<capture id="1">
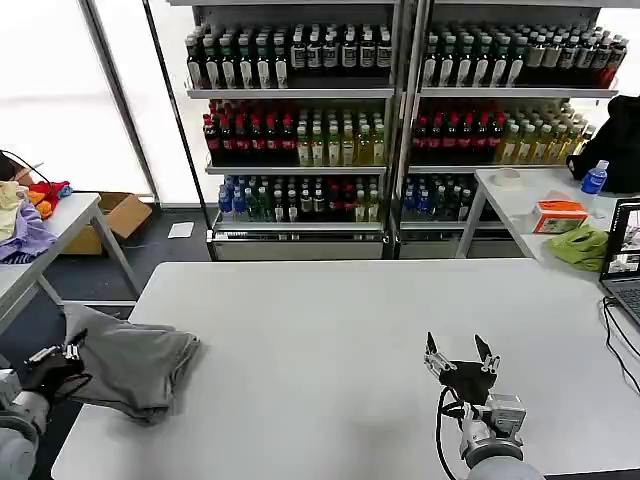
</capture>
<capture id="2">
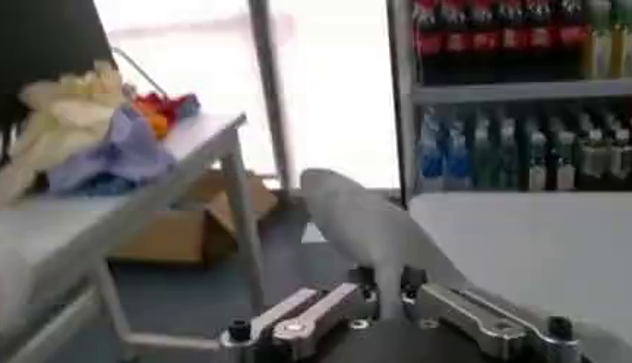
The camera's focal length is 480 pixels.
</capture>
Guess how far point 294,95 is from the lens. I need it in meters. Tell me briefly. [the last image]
Roughly 2.15 meters.

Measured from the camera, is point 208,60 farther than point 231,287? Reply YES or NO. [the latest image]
YES

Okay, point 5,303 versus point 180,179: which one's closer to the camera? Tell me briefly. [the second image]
Point 5,303, by the look of it.

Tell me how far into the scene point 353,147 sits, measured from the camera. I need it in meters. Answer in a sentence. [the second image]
It's roughly 2.18 meters from the lens.

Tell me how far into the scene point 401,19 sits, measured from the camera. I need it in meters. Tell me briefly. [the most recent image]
Somewhere near 1.31 meters.

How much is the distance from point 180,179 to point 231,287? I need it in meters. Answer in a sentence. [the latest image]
I'd say 1.03 meters.

